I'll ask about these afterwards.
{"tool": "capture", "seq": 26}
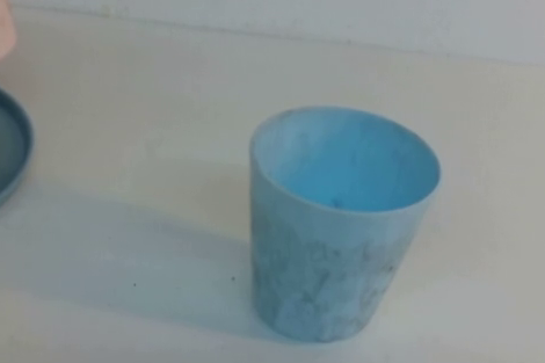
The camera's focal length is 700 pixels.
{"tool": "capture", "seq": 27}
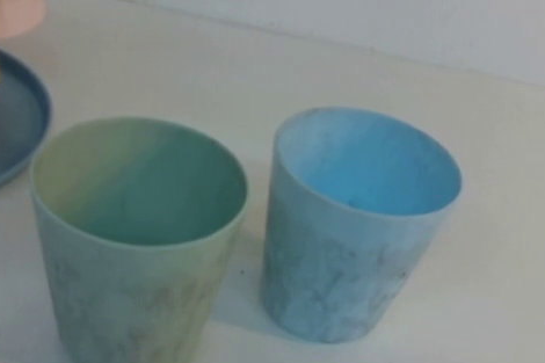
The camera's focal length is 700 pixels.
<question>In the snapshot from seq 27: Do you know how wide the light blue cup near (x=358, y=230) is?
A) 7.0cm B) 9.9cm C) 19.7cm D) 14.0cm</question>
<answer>A)</answer>
